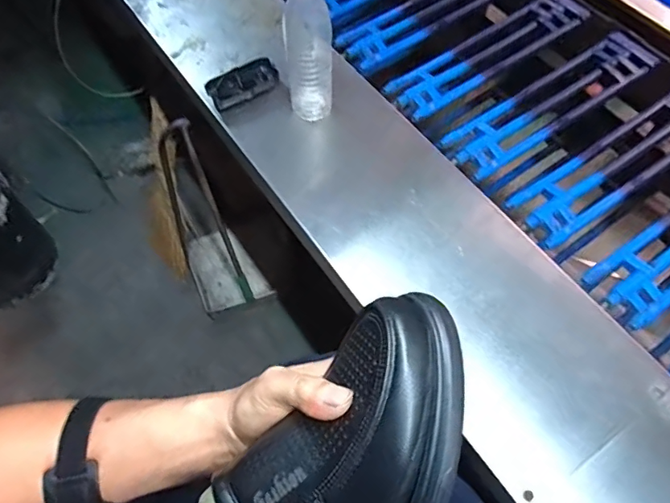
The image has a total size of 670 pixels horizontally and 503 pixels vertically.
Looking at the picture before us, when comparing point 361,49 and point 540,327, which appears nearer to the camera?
point 540,327

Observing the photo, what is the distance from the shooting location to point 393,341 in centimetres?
28.0

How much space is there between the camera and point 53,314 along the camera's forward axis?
1.575m

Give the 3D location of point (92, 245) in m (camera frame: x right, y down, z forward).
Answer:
(-0.791, -0.021, 1.560)

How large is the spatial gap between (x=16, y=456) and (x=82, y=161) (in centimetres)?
142.4

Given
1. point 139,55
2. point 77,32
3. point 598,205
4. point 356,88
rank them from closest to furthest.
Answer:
point 598,205 < point 356,88 < point 77,32 < point 139,55

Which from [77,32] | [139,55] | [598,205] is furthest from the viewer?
[139,55]

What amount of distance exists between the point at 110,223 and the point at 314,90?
1119mm

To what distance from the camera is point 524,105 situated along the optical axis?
0.810 meters

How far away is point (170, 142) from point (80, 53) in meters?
0.379

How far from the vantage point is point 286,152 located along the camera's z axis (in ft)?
2.732

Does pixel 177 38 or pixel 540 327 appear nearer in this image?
pixel 540 327

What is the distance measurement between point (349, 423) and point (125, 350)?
56.75 inches

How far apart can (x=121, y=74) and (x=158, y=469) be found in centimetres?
147.7

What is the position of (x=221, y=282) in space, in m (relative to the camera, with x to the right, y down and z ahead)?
(-0.337, 0.093, 1.431)

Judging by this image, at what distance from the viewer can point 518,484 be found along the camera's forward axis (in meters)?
0.524

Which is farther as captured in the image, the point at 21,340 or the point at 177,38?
the point at 21,340

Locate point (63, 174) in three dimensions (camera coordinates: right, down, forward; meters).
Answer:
(-0.908, -0.257, 1.593)

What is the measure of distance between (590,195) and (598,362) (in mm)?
270

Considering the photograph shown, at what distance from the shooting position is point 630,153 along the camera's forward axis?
771 mm

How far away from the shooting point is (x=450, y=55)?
0.864 meters

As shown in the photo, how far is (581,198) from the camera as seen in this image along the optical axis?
2.391ft

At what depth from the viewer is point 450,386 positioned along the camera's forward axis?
0.277 m
